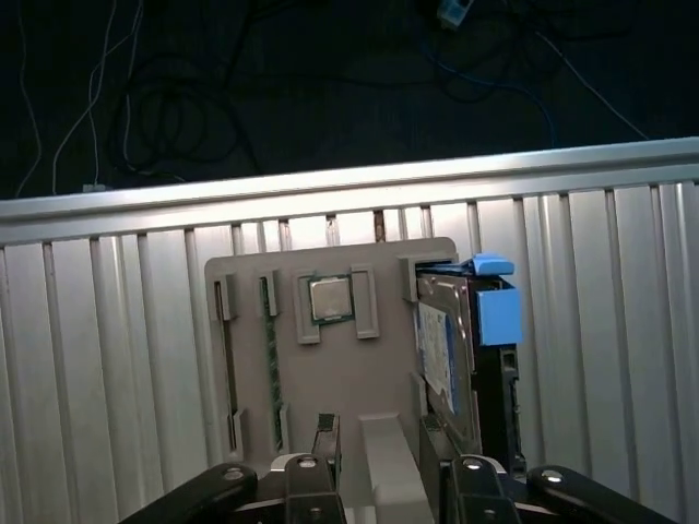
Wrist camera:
Question: Is the ribbed metal table located at (108, 361) farther from the camera than the point at (399, 448), or is it the other way around?
Answer: ribbed metal table located at (108, 361)

Question: Please verify whether the lens is less than 9 in from the grey parts tray located at (350, 378).
Answer: No.

Question: Along the viewing direction, how far away is the square processor chip located at (328, 298) (inches)? Leave out the unit.
Answer: 14

Question: delta depth the point at (635, 21) vs the point at (170, 266) (inches)? Leave out the unit.
Answer: 32

Question: Check: the point at (383, 372) nearer than 8 in to camera?
Answer: No.

Question: Between the point at (398, 144) and the point at (664, 376), which is nearer the lens?
Answer: point at (664, 376)

